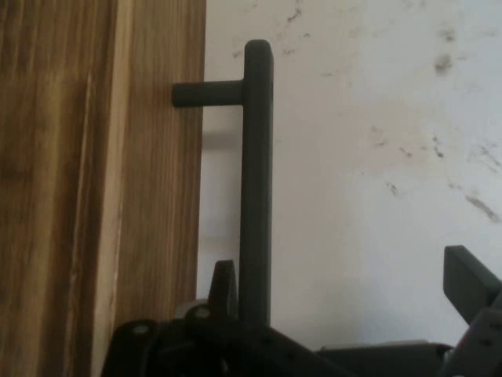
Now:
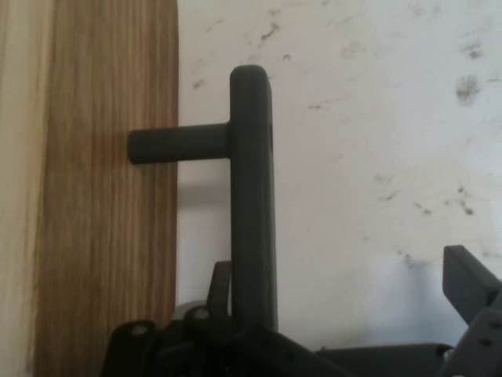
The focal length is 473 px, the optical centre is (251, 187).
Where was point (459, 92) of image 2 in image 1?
[437, 66]
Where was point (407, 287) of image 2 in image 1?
[390, 210]
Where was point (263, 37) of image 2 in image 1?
[288, 19]
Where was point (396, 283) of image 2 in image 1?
[383, 206]
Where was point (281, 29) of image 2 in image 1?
[302, 13]
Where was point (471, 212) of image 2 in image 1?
[442, 155]
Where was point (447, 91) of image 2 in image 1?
[428, 65]
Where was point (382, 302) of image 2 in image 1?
[371, 220]
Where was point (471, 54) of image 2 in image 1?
[447, 38]
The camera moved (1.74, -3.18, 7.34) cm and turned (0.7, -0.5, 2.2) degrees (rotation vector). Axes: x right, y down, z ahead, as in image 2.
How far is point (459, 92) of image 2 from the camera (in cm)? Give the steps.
Same point in image 1: (437, 66)
Lens distortion: small
Corrected for the turn = (437, 66) rotated by (-0.7, 0.5, -2.2) degrees = (437, 65)
Disparity in y = 65 − 92 = -27 px
Pixels from centre = 65 − 187 = -122 px
Depth = (focal length × move down − pixels from centre × move ahead) / disparity = (473 × (-3.18) − (-122) × 7.34) / (-27) = (-1504.14 − (-895.48)) / (-27) = -608.66 / (-27) = 22.5 cm
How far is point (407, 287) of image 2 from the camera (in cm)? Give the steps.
Same point in image 1: (390, 210)
Lens distortion: small
Corrected for the turn = (390, 210) rotated by (-0.7, 0.5, -2.2) degrees = (395, 210)
Disparity in y = 210 − 287 = -77 px
Pixels from centre = 210 − 187 = 23 px
Depth = (focal length × move down − pixels from centre × move ahead) / disparity = (473 × (-3.18) − 23 × 7.34) / (-77) = (-1504.14 − 168.82) / (-77) = -1672.96 / (-77) = 21.7 cm
